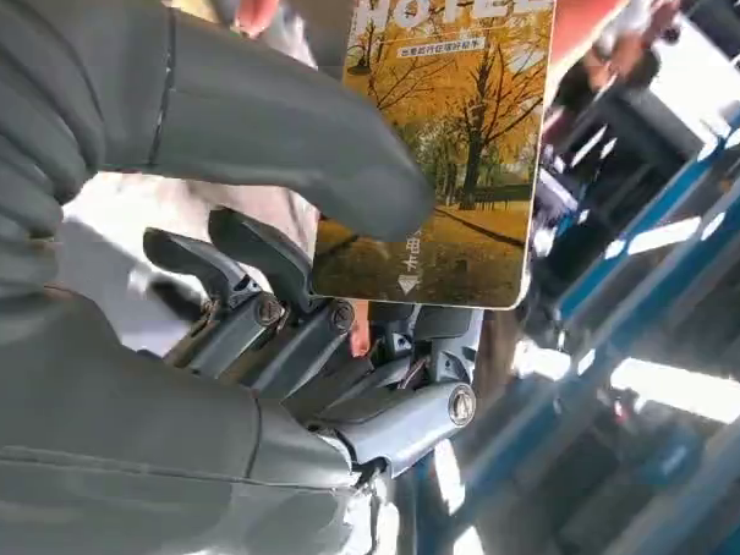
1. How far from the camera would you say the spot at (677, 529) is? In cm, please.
206.2 cm
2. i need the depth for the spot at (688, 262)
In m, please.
3.826 m
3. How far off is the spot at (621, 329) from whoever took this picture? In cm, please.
384.4 cm
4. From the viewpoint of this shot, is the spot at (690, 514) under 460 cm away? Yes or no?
yes
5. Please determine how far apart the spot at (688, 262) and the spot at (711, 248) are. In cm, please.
22.2 cm
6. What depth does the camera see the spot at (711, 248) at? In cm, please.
382.9 cm
